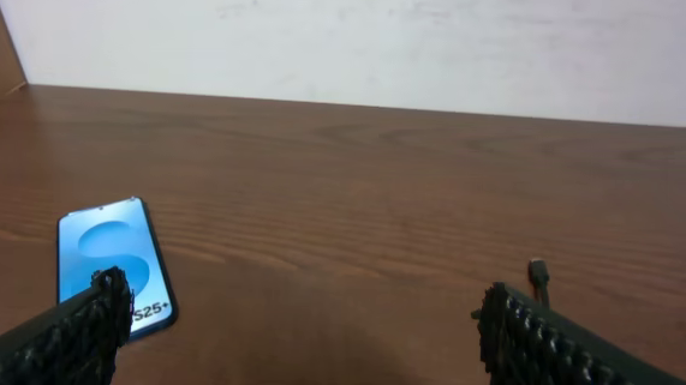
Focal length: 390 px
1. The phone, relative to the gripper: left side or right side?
left
